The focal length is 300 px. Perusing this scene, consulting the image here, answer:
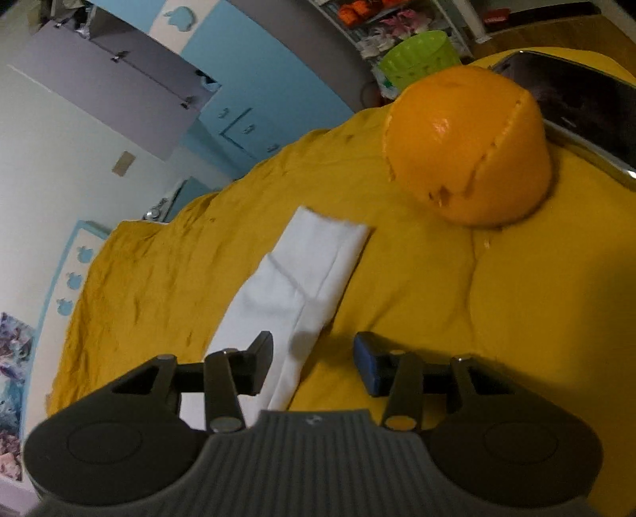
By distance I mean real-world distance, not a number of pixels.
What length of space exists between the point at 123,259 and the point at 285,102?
3.368ft

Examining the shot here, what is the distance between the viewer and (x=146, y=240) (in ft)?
3.650

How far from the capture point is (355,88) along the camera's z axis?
1211mm

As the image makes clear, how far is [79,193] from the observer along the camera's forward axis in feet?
4.274

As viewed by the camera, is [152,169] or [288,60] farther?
[152,169]

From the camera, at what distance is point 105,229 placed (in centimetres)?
143.9

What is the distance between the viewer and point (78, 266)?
1332 mm

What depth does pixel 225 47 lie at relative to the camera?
36.55 inches

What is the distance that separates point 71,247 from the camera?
1.298 metres

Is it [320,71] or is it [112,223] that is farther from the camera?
[112,223]

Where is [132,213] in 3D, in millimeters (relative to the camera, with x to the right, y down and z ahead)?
(-1163, -324, 1541)

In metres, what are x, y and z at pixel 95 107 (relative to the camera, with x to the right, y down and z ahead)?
(-1.172, -0.824, 1.036)

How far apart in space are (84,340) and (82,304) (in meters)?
0.197

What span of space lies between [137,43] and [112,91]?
1.146 feet

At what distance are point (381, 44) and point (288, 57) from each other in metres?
0.458

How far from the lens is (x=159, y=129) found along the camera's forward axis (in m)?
1.293

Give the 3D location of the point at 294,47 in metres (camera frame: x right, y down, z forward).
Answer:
(-0.106, -0.865, 0.939)

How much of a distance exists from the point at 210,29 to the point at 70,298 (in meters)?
1.624

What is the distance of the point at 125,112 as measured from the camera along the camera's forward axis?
3.780ft

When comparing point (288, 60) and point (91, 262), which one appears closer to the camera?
point (288, 60)

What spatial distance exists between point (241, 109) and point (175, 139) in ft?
1.333
